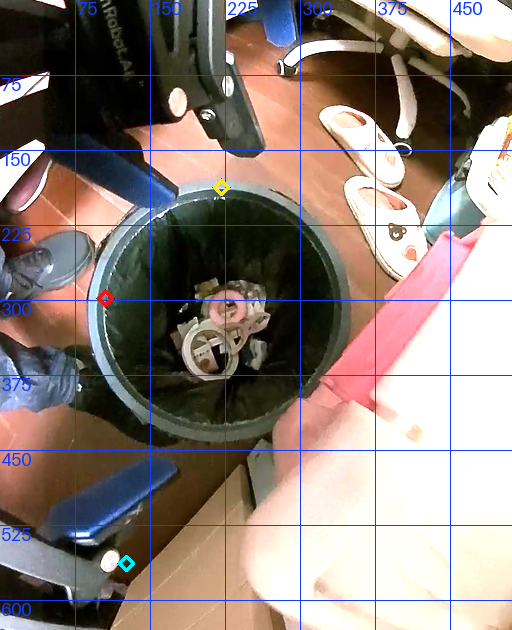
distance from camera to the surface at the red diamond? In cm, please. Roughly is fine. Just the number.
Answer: 32
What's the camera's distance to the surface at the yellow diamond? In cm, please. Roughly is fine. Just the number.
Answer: 32
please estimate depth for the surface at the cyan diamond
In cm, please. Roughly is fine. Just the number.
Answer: 52
